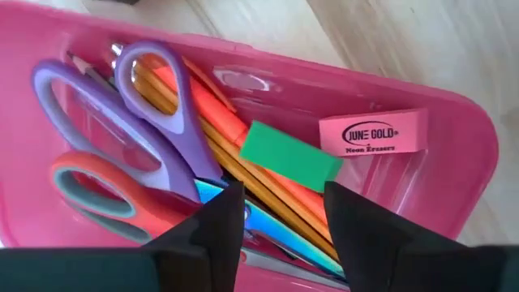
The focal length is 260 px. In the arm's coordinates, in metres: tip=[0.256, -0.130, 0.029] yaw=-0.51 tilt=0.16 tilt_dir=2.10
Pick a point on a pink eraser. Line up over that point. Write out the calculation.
Pink eraser: at (388, 132)
Where the gripper would land: (288, 177)
Error right in the image ≈ 0.046 m
Error up in the image ≈ 0.022 m
Image right, in the arm's axes = (cos(yaw), sin(yaw)) = (cos(-0.51), sin(-0.51)) = (0.873, -0.488)
Image up, in the arm's axes = (-sin(yaw), cos(yaw)) = (0.488, 0.873)
Move = error right × image right + error up × image up = 0.046 × (0.873, -0.488) + 0.022 × (0.488, 0.873) = (0.051, -0.003) m
Goal = tip + move = (0.256, -0.130) + (0.051, -0.003) = (0.307, -0.133) m
Distance to move = √(0.051² + (-0.003)²) = 0.051 m
Lined up before the move (within 0.02 m)? 0.051 ≥ 0.02, so no
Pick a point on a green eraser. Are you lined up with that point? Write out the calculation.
Green eraser: at (272, 149)
Where the gripper would land: (288, 177)
Error right in the image ≈ -0.008 m
Error up in the image ≈ 0.014 m
Image right, in the arm's axes = (cos(yaw), sin(yaw)) = (cos(-0.51), sin(-0.51)) = (0.873, -0.488)
Image up, in the arm's axes = (-sin(yaw), cos(yaw)) = (0.488, 0.873)
Move = error right × image right + error up × image up = -0.008 × (0.873, -0.488) + 0.014 × (0.488, 0.873) = (0.000, 0.016) m
Goal = tip + move = (0.256, -0.130) + (0.000, 0.016) = (0.256, -0.114) m
Distance to move = √(0.000² + 0.016²) = 0.016 m
Lined up (within 0.02 m)? 0.016 < 0.02, so yes
